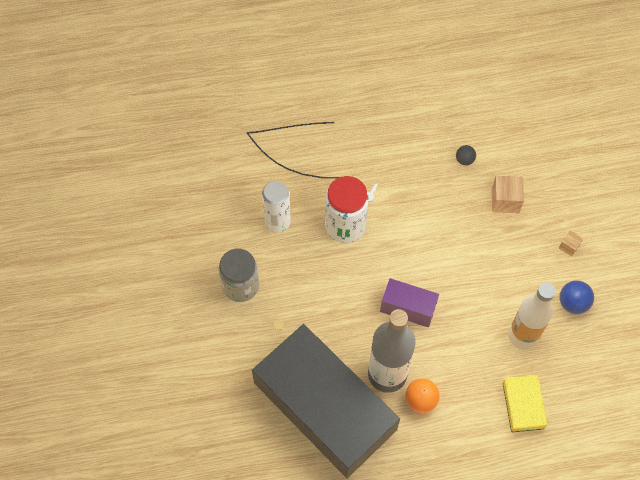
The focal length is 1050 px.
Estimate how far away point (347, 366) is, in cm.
203.7
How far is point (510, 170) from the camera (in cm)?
222.2
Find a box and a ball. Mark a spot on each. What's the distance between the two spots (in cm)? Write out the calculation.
Box: pixel (325, 400), depth ~ 192.2 cm
Ball: pixel (576, 297), depth ~ 203.2 cm
Difference across the image ~ 51.7 cm
Depth difference = 203.2 - 192.2 = 11.0 cm
Distance = sqrt(difference across the image**2 + depth difference**2) = sqrt(51.7**2 + 11.0**2) = 52.9 cm
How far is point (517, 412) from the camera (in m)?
1.971
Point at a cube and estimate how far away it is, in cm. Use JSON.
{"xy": [570, 243], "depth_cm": 211.5}
